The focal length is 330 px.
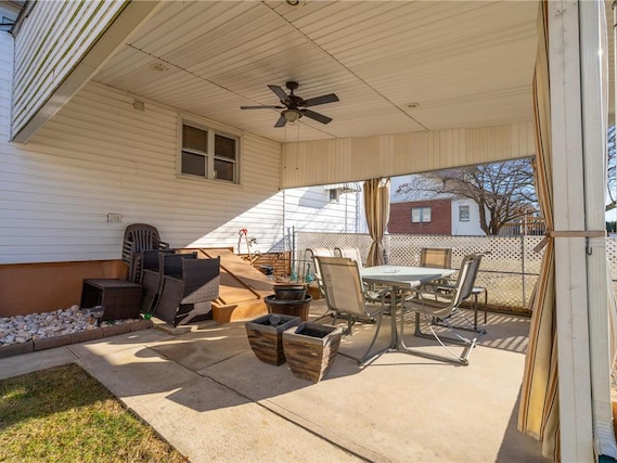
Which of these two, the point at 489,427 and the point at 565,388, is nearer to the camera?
the point at 565,388

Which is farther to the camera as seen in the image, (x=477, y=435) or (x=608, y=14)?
(x=608, y=14)

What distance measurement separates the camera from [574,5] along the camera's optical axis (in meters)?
1.46

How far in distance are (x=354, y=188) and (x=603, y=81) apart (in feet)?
28.7

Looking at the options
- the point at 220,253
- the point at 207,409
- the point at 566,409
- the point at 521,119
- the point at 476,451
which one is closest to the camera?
the point at 566,409

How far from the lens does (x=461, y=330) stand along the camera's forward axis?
4201 mm

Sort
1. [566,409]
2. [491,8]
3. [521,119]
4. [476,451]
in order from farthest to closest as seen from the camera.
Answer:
[521,119], [491,8], [476,451], [566,409]

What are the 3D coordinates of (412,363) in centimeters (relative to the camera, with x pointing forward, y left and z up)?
(309, -99, -126)

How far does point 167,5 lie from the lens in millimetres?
3045

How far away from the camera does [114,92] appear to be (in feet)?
17.1

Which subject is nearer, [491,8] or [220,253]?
[491,8]

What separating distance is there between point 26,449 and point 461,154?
6.34 metres

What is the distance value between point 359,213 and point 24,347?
9385 mm

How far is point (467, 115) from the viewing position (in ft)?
16.8

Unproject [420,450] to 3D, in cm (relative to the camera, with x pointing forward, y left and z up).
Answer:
(184, -63, -124)

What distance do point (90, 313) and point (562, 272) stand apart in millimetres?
5268

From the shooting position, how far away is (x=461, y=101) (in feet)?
15.2

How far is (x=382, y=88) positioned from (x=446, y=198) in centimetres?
1433

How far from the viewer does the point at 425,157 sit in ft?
20.0

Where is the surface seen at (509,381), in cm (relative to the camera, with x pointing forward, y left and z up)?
(272, -168, -125)

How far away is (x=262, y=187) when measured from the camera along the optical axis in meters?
7.70

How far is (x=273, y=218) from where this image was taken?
8.00m

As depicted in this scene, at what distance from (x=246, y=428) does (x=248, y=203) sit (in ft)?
18.9
